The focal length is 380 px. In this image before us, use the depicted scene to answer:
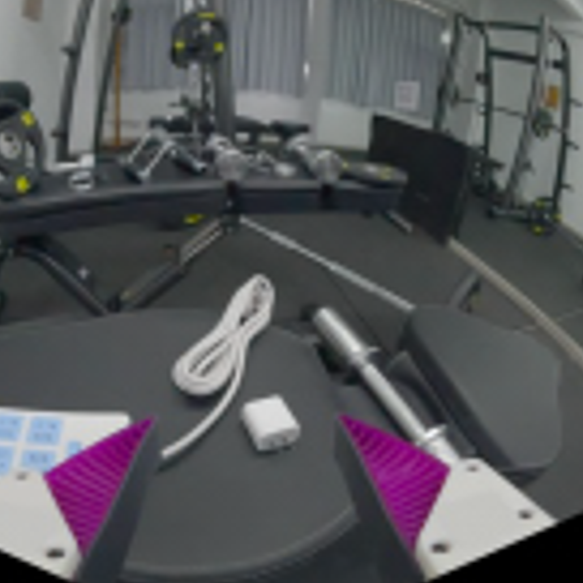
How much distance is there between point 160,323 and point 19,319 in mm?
1133

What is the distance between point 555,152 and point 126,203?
442.9 cm

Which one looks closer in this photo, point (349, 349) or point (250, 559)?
point (250, 559)

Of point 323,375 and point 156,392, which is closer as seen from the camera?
point 156,392

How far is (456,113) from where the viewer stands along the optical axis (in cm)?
451.4

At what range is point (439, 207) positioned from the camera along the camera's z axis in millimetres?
2330

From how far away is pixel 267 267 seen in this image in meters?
1.794

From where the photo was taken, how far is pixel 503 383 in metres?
0.476

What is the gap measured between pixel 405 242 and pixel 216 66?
1.555m

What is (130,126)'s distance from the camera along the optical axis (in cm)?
379.6

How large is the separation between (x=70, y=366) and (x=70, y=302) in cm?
114.8

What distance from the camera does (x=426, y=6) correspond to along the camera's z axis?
12.930 ft

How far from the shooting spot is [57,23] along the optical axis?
223.0 cm

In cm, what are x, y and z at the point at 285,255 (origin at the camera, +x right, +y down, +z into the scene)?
(-3.1, -18.7, 192.8)

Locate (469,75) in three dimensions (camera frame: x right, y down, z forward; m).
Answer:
(2.473, -2.824, 3.956)

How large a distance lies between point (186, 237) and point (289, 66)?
10.803 feet

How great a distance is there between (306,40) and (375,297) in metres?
3.821

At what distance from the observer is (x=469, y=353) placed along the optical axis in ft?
1.725

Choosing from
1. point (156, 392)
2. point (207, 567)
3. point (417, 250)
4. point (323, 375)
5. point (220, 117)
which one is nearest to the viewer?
point (207, 567)

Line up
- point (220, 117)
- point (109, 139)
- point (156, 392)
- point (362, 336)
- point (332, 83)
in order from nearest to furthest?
point (156, 392) < point (362, 336) < point (220, 117) < point (109, 139) < point (332, 83)

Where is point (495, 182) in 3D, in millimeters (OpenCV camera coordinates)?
(2568, -1316, 4018)

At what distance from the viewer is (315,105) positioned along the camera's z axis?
429.8 centimetres

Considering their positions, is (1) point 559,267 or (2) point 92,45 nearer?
(1) point 559,267
